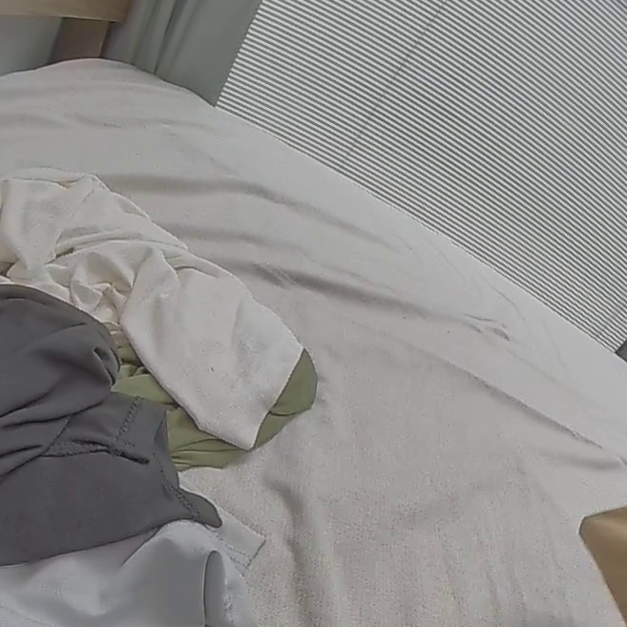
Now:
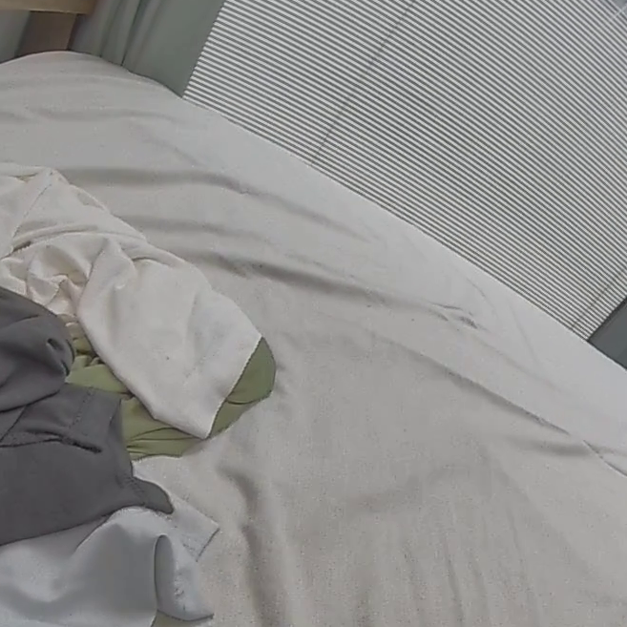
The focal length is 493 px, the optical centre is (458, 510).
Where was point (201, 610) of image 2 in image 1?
[248, 624]
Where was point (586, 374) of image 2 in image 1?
[617, 387]
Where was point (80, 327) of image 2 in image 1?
[124, 336]
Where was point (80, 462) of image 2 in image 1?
[127, 473]
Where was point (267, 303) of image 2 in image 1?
[306, 314]
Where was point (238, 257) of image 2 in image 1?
[276, 267]
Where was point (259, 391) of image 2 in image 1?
[301, 403]
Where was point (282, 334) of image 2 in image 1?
[322, 346]
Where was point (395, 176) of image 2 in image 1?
[425, 187]
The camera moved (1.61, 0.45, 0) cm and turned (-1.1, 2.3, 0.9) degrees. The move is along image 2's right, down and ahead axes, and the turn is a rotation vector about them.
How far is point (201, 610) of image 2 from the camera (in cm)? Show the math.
Same point in image 1: (248, 624)
Lens distortion: too large to triangulate
Depth ≈ 23.3 cm
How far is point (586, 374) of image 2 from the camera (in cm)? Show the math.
Same point in image 1: (617, 387)
Lens distortion: too large to triangulate
Depth ≈ 103.6 cm
